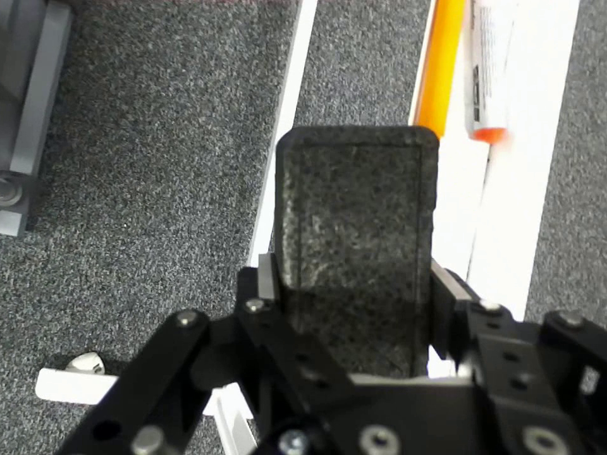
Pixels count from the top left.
How far away from the viewer does the orange marker at pixel (441, 69) sit? In centimetres, please. No need to be exact. Number only.
Answer:
28
How do the white marker at pixel (487, 69) and the black block at pixel (356, 208) compare, which is closer to the camera?
Answer:
black block
Tell me how far into the scene the spot at pixel (284, 346) sits, measured from the camera. In centimetres, please. No need to be exact. Number only.
Answer:
10
I need the actual distance from the orange marker at pixel (441, 69) to the white marker at pixel (487, 69), not the on-screen one. In centimetres, please. No need to be exact. Number only.
Answer:
4
Please tell me the depth of the spot at pixel (143, 287) as seen from the camera. In centimetres, please. No need to be exact. Number only.
Answer:
91
